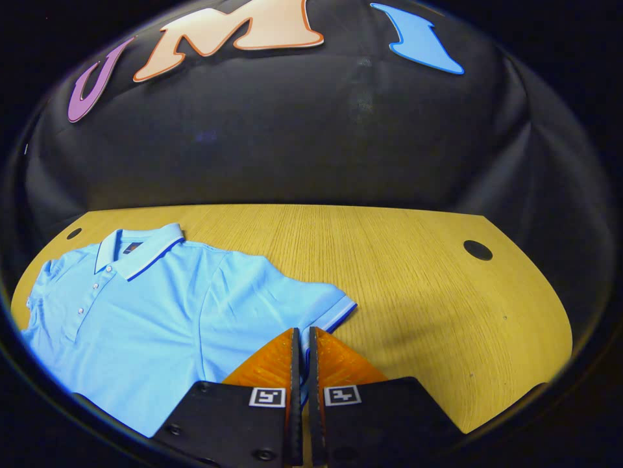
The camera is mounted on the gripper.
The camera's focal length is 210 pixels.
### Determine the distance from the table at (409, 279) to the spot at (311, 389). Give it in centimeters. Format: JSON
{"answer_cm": 18.9}

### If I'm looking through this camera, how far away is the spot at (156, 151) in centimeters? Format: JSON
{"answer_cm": 29.0}

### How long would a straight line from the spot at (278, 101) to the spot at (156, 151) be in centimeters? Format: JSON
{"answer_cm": 26.1}

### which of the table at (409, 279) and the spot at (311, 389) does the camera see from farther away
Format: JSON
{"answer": "table at (409, 279)"}

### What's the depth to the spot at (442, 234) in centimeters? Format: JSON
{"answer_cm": 30.7}

